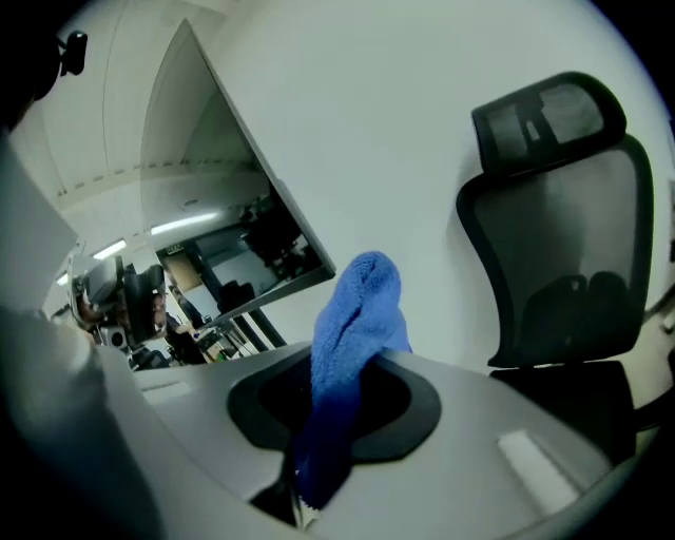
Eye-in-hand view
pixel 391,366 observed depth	6.5 centimeters
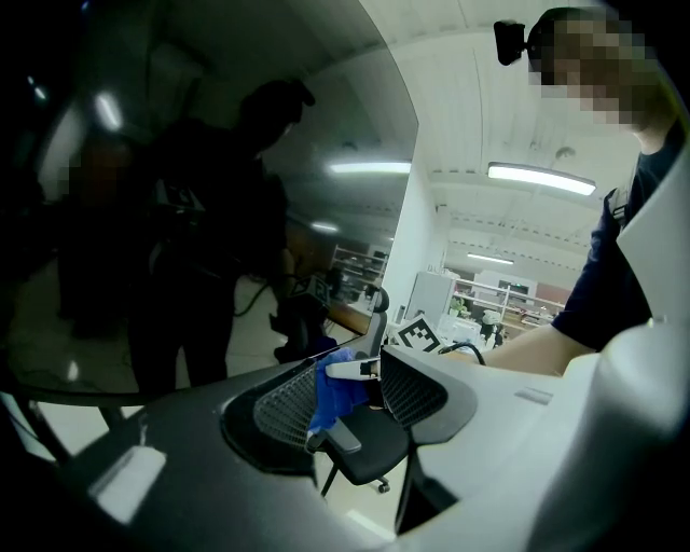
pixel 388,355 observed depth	9.0 centimeters
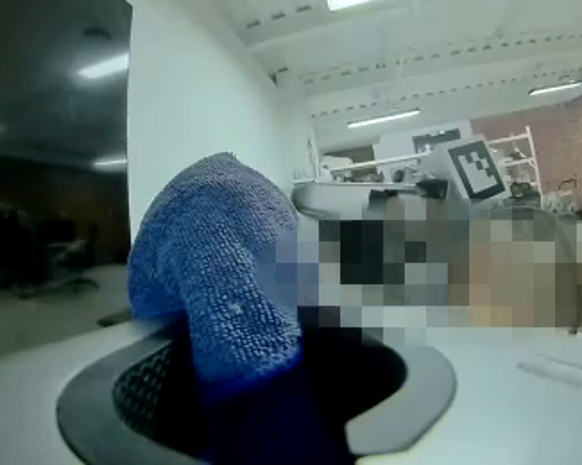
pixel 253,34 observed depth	186.5 centimeters
